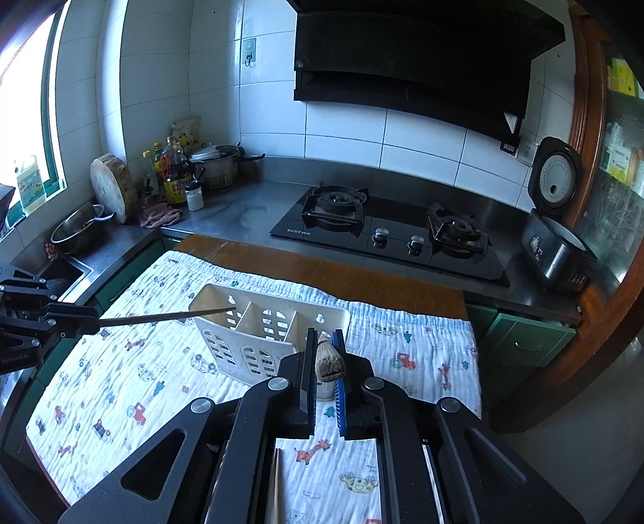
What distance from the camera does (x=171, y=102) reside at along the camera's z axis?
81.9 centimetres

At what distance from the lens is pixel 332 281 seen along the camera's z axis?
0.554 meters

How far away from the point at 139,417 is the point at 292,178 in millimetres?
1046

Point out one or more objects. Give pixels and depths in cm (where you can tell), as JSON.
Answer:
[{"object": "wooden table", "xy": [322, 266], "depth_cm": 59.4}, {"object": "gas hob", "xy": [387, 238], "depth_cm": 71.0}, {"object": "rice cooker", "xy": [556, 242]}, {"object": "pot", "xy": [213, 165], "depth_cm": 90.7}, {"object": "sink", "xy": [60, 274]}]

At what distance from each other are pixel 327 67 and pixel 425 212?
687 millimetres

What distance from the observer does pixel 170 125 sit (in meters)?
0.880

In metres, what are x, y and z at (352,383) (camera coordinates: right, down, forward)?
(0.011, 0.040, 0.084)

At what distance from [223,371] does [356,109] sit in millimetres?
983

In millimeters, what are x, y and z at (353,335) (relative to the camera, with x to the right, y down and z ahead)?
(58, 109, 436)

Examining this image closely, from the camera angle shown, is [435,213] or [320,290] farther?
[435,213]

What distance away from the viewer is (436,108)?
0.682 metres

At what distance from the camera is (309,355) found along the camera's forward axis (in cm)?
9.8

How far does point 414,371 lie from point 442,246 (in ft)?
1.607

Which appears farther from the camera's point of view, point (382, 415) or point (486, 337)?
point (486, 337)

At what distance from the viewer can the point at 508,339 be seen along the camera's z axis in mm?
588

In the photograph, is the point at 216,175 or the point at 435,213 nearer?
the point at 435,213

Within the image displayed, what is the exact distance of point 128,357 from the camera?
1.126ft

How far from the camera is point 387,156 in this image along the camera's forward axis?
91.3 cm
